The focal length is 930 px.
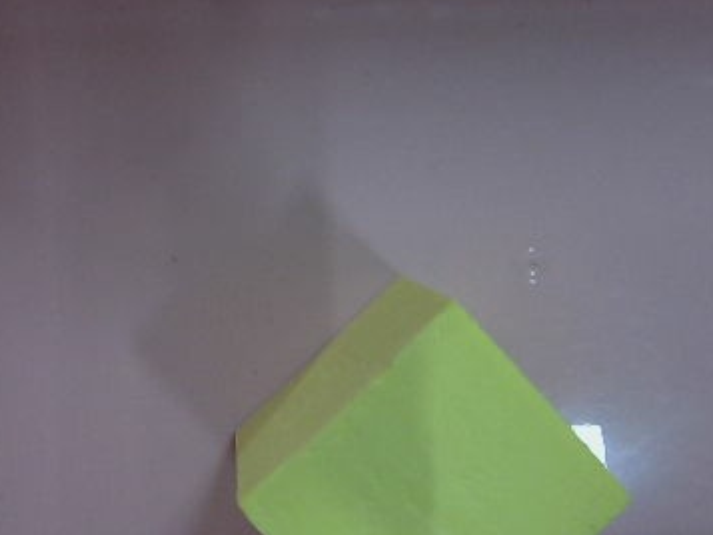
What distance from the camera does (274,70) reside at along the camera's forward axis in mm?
250

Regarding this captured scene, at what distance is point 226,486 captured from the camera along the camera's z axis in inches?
10.09

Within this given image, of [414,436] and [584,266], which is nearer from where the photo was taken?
[414,436]

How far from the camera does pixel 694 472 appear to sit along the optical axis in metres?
0.274

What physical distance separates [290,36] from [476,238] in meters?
0.076

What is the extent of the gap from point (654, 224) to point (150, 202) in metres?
0.142

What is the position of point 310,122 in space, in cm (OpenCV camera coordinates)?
(-1.3, -4.0, 25.2)

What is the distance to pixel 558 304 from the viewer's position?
26.5 centimetres

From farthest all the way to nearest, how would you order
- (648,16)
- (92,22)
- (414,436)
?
(648,16), (92,22), (414,436)

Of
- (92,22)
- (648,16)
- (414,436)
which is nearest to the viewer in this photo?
(414,436)

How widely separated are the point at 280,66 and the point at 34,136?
6.8 centimetres

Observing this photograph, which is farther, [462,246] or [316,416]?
[462,246]

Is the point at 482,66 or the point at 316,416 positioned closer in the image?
the point at 316,416

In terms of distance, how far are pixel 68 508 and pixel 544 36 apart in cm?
18.3

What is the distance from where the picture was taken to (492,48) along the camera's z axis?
257 millimetres

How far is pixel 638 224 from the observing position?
0.267 m

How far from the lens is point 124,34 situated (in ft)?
0.799

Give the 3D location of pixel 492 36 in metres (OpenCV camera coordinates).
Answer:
(0.038, -0.064, 0.257)

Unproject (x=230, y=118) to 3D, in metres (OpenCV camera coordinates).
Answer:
(-0.034, -0.040, 0.249)

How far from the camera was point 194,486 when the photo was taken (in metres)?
0.255

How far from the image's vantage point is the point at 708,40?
0.266 meters

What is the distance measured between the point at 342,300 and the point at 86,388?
7.3 centimetres

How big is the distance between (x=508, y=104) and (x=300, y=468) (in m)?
0.120
